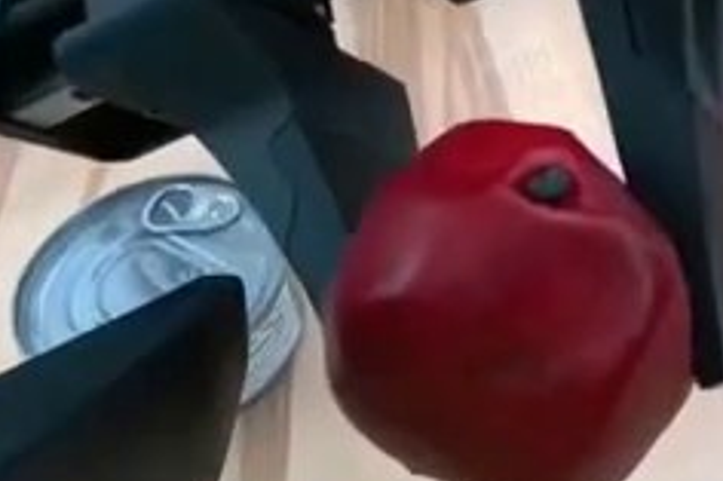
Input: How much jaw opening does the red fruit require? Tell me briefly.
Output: About 4.1 cm.
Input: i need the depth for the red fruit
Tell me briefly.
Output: The red fruit sits about 10.1 cm away.
